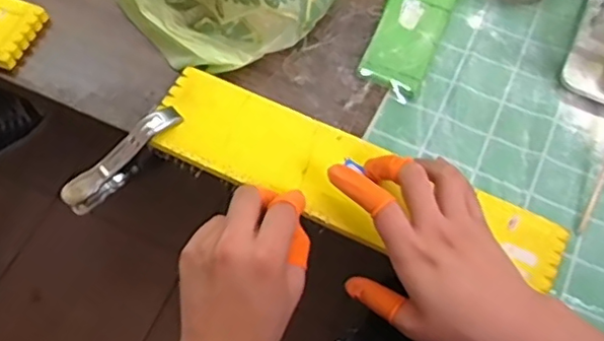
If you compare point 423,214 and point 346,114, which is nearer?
point 423,214

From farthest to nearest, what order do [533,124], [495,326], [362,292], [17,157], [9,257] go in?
[17,157] > [9,257] > [533,124] > [362,292] > [495,326]

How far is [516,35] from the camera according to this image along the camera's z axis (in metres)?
0.586

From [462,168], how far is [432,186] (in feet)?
0.219

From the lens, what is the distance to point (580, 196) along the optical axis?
51.0cm

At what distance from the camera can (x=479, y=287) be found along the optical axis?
1.394 ft

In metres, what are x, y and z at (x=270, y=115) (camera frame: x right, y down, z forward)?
(-0.028, -0.048, 0.534)

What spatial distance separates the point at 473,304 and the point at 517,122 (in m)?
0.195

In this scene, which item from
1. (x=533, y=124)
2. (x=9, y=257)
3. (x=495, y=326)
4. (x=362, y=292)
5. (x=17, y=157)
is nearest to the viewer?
(x=495, y=326)

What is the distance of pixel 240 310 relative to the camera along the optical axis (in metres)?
0.416

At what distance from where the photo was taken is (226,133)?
525mm

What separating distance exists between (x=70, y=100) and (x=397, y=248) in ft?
1.049

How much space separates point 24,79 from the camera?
0.562 metres

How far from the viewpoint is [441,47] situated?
1.905ft

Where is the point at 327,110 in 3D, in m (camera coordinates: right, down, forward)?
(0.023, -0.054, 0.550)

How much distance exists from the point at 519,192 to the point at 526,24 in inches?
7.10

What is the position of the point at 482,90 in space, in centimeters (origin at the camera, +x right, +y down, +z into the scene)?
(16.3, -7.2, 55.6)

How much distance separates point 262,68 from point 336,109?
8.0 centimetres

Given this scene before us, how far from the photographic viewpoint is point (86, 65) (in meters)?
0.570

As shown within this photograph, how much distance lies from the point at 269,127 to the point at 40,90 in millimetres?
213

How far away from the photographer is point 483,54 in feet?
1.885

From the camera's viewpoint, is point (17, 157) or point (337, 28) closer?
point (337, 28)

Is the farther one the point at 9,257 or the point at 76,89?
the point at 9,257
